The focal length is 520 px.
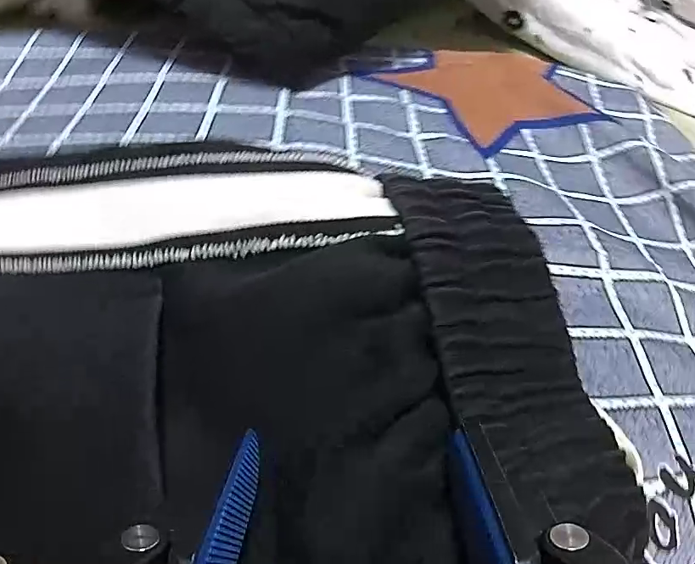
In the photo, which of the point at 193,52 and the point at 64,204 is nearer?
the point at 64,204

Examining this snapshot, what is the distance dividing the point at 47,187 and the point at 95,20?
29.3 centimetres

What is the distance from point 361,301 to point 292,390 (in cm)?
3.2

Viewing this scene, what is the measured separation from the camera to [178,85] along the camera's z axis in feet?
1.016

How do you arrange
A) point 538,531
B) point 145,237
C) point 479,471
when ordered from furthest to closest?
point 145,237 → point 479,471 → point 538,531

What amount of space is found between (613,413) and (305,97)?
0.835ft

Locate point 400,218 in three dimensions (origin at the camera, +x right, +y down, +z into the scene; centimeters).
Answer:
(1.7, -2.0, 16.4)

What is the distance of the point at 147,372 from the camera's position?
13.2 cm

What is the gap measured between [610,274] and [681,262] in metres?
0.066

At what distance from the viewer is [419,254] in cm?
15.4

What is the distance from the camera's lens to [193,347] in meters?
0.137

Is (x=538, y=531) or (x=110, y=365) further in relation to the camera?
(x=110, y=365)

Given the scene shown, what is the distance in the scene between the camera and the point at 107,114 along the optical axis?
10.97 inches

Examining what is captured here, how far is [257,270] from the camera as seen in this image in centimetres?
15.1

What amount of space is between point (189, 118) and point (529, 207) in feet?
0.649

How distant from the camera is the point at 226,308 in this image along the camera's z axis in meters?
0.144

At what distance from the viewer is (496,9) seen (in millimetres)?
496

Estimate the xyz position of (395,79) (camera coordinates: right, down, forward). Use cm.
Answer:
(3.5, -14.9, 36.3)

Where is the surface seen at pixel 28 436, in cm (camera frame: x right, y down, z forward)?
(-9.4, 4.4, 12.9)

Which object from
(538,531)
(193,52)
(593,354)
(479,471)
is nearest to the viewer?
(538,531)

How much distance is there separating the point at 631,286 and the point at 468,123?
156mm

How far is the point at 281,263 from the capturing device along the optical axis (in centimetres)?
15.2

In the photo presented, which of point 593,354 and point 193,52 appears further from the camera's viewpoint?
point 193,52
